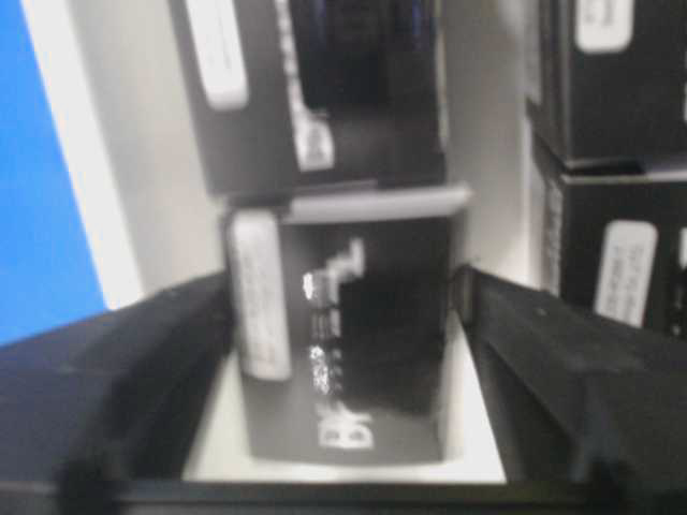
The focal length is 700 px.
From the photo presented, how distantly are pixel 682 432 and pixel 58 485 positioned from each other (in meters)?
0.07

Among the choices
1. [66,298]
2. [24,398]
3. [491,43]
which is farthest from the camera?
[66,298]

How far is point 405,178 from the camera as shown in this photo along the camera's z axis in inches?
4.73

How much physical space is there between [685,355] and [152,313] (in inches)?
3.16

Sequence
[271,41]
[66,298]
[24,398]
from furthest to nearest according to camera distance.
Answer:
[66,298] → [271,41] → [24,398]

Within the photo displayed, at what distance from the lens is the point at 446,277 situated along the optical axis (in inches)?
4.96

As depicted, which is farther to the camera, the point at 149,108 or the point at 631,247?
the point at 149,108

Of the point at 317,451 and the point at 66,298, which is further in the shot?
the point at 66,298

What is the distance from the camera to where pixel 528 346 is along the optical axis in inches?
4.64

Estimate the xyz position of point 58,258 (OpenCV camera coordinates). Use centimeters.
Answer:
(-8.1, -0.3, 20.1)

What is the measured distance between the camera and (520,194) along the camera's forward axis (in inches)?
6.83

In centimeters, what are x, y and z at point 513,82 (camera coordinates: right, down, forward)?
(4.1, -4.3, 16.2)

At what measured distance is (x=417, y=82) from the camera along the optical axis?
113 millimetres

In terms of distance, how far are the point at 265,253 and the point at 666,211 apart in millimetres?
70

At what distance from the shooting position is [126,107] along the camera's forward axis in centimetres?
16.7

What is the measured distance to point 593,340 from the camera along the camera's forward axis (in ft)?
0.33

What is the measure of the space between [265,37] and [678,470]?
8.6 centimetres

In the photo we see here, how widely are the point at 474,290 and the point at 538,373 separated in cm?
3.3

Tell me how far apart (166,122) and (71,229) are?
0.05 meters

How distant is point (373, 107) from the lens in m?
0.12

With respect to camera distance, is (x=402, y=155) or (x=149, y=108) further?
(x=149, y=108)

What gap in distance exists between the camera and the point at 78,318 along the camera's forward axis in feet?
0.69

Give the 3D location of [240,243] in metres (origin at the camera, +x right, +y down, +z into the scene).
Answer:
(-0.018, -0.004, 0.128)
